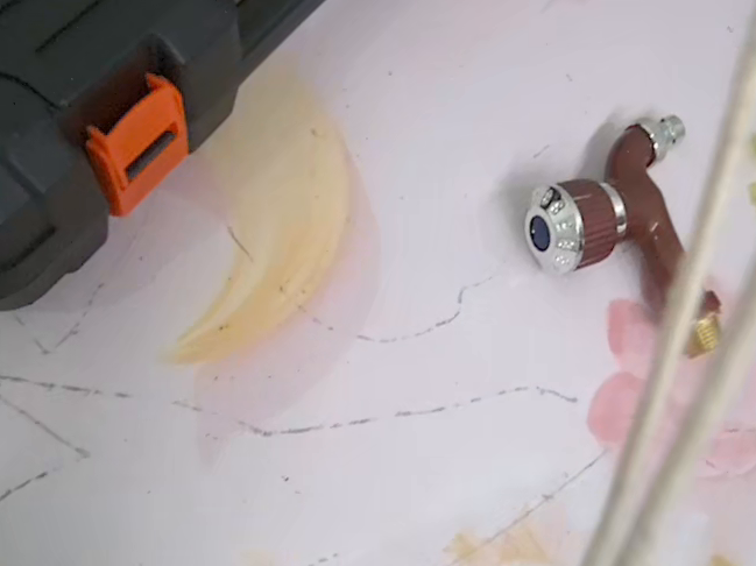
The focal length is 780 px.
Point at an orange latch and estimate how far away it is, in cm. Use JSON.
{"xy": [146, 146], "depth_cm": 27.8}
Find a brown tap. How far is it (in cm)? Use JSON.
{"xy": [588, 213], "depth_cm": 34.0}
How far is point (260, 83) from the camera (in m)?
0.359
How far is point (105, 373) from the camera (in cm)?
29.6
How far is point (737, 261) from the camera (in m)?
0.402
